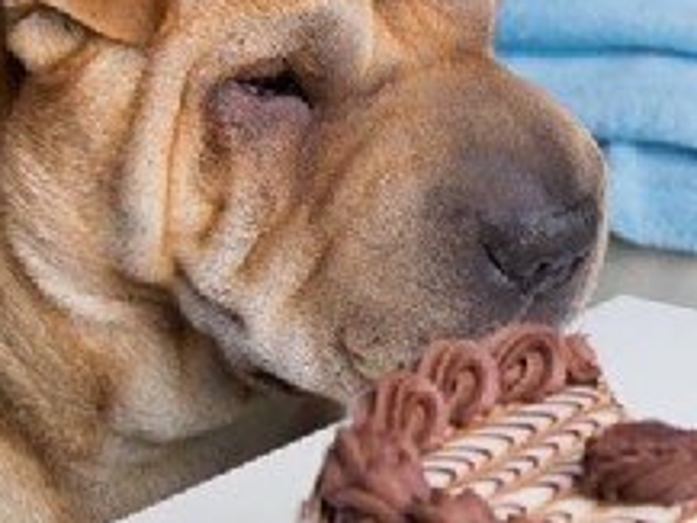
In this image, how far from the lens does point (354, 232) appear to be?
113cm

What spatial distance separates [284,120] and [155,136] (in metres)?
0.06

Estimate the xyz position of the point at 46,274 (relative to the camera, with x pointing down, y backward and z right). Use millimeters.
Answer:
(6, -1199, -137)

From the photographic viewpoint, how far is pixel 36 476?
4.17ft

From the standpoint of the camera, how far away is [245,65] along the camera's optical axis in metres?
1.15

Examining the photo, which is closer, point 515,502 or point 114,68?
point 515,502

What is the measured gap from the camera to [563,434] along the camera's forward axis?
29.1 inches

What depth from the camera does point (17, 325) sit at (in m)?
1.22

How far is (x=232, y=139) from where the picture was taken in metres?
1.15

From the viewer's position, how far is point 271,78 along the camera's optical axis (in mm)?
1165

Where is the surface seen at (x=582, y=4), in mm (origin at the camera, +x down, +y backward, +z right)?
(-187, -1842, 169)

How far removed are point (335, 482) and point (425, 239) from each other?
431mm

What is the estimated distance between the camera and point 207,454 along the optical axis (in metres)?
1.30

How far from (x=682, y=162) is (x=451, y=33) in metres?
0.58

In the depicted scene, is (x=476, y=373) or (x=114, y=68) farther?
(x=114, y=68)

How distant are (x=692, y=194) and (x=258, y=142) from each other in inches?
25.8

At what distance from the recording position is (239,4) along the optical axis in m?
1.15

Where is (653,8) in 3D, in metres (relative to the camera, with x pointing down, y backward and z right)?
(-0.18, -1.81, 0.22)

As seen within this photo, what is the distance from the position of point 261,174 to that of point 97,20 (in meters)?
0.10

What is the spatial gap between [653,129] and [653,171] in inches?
1.3
